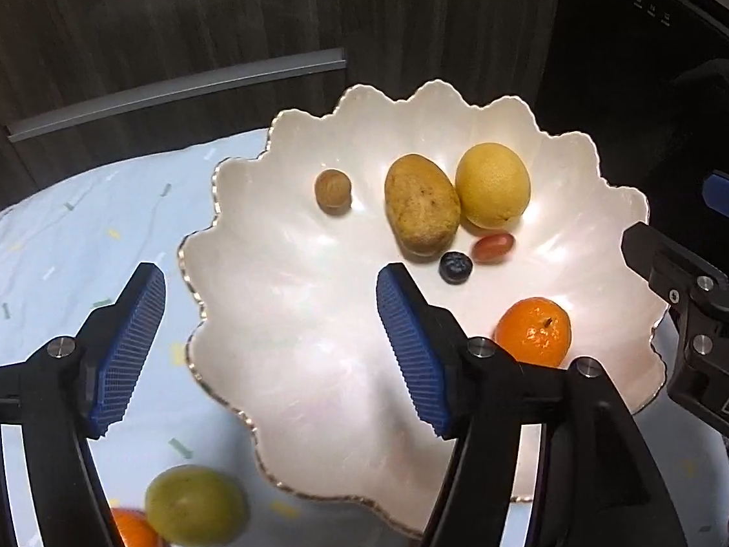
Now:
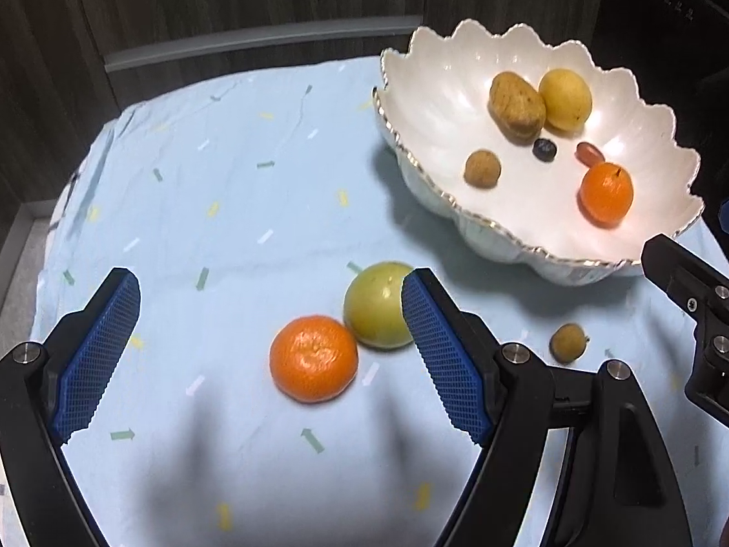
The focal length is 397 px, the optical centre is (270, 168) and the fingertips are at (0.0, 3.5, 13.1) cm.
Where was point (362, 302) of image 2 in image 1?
[158, 511]
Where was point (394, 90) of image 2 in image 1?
[236, 211]
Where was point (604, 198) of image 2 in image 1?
[528, 353]
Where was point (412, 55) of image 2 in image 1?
[270, 154]
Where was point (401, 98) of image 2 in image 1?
[248, 217]
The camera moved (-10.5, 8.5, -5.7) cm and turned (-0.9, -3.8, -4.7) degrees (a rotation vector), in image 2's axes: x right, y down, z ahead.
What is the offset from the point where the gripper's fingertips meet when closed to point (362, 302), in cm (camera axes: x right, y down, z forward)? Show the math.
In image 1: (158, 511)
Lens distortion: too large to triangulate
Estimated depth ≈ 18.8 cm
Right of the camera ≈ 4.6 cm
Down from the camera ≈ 6.7 cm
Offset = (right, down, depth) - fingertips = (4.6, 6.7, 18.8) - (0.0, 3.5, 13.1) = (4.6, 3.2, 5.7) cm
If I closed now, would that point be between the fingertips? no
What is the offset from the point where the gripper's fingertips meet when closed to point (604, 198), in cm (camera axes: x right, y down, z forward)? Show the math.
In image 1: (528, 353)
Lens distortion: too large to triangulate
Estimated depth ≈ 20.8 cm
Right of the camera ≈ 23.9 cm
Down from the camera ≈ 2.1 cm
Offset = (right, down, depth) - fingertips = (23.9, 2.1, 20.8) - (0.0, 3.5, 13.1) = (23.9, -1.4, 7.7) cm
If I closed now, would that point be between the fingertips? no
